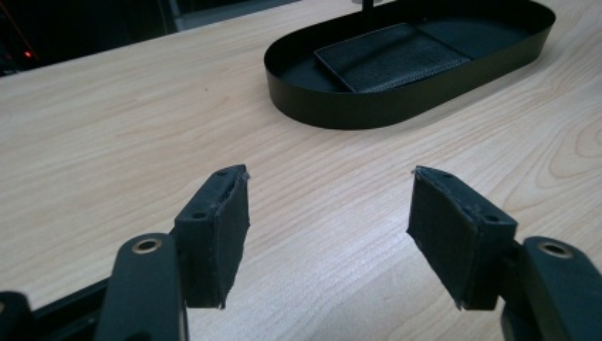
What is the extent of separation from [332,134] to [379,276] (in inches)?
4.53

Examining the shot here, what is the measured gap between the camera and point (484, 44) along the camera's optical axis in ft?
1.036

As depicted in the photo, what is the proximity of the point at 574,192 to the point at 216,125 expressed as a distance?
0.240 meters

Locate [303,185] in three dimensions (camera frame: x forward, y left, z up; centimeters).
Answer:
(19.3, -0.1, -0.9)

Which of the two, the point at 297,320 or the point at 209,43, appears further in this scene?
the point at 209,43

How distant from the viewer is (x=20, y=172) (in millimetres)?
226

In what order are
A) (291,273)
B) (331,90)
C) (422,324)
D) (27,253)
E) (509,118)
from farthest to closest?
(331,90) > (509,118) > (27,253) > (291,273) > (422,324)

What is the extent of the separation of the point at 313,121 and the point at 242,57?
0.168 m

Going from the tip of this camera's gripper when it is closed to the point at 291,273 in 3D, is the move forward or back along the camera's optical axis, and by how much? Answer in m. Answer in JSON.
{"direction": "forward", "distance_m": 0.036}

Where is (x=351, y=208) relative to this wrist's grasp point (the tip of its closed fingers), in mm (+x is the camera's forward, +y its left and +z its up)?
(63, -19, -14)

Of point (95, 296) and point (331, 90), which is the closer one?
point (95, 296)

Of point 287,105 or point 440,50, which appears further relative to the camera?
point 440,50

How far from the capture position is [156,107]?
0.928 feet

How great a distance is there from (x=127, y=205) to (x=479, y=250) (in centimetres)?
19.4

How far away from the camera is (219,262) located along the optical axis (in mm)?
73

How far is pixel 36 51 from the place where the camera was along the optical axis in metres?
1.474

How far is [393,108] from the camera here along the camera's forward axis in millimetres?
222

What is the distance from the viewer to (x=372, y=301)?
0.446ft

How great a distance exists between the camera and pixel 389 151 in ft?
0.689

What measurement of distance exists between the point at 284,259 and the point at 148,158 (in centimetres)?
13.7

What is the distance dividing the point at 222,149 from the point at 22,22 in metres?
1.819

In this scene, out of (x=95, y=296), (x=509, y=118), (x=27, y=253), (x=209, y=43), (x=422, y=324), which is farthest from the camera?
(x=209, y=43)

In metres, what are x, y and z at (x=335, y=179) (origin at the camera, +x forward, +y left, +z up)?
(0.194, -0.022, -0.006)

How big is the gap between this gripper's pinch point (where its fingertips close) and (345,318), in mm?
60

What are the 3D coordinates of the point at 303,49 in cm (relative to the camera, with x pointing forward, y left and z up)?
(31.6, -0.2, 12.5)

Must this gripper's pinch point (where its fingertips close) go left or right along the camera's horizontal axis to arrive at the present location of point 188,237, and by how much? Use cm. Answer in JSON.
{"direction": "left", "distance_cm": 3.5}

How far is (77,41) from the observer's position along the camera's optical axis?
1.407 metres
